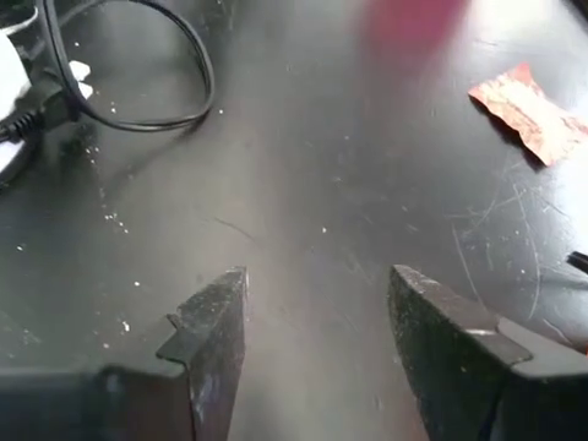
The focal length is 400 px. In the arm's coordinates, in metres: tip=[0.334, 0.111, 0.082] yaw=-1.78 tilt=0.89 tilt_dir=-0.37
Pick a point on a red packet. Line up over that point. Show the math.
Red packet: pixel (511, 96)
Spot straight below the gripper: (270, 348)
Gap right in the picture ≈ 0.199 m
Gap up in the picture ≈ 0.210 m
Picture right, in the arm's axes = (cos(yaw), sin(yaw)) = (cos(-1.78), sin(-1.78)) = (-0.208, -0.978)
Picture up, in the arm's axes = (-sin(yaw), cos(yaw)) = (0.978, -0.208)
Move = gap right · picture right + gap up · picture up = 0.199 · (-0.208, -0.978) + 0.210 · (0.978, -0.208) = (0.164, -0.238) m
Target = tip + move = (0.334, 0.111) + (0.164, -0.238) = (0.498, -0.127) m
Distance to move = √(0.164² + (-0.238)²) = 0.289 m
Lined up already (within 0.02 m)? 0.289 ≥ 0.02, so no
